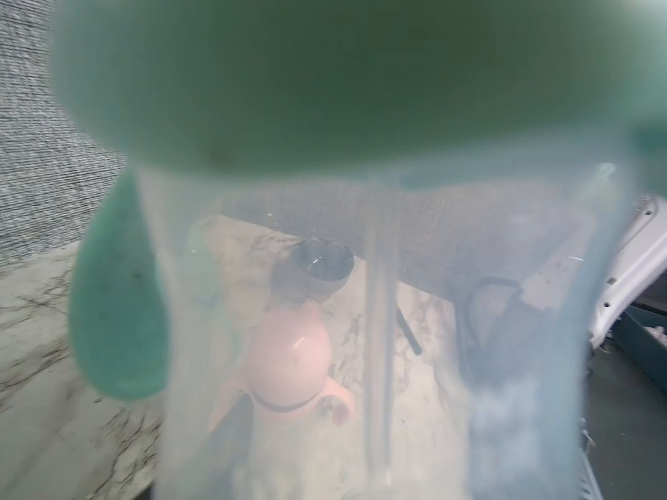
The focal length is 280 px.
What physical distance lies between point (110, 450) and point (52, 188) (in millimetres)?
420

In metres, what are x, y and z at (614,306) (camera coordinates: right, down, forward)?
(0.314, 0.059, 0.290)

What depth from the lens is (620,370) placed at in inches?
19.85

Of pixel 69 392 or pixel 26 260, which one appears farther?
pixel 26 260

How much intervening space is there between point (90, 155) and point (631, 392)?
104.0 cm

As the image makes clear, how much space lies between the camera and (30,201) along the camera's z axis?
18.12 inches

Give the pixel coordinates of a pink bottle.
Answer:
(289, 358)

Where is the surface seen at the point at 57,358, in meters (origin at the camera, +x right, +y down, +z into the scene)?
(-0.301, 0.112, 0.327)

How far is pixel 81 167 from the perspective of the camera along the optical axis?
1.687ft

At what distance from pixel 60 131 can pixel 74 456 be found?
45.7cm

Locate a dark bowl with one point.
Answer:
[324, 263]

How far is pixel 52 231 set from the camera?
1.594ft

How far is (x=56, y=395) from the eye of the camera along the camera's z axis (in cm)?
29.7

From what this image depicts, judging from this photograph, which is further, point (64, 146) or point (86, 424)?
point (64, 146)

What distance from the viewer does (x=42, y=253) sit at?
44.7cm

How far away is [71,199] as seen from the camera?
50.9 centimetres

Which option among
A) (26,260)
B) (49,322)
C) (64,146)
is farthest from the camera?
(64,146)

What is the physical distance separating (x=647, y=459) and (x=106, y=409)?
0.682m

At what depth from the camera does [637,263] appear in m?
0.273
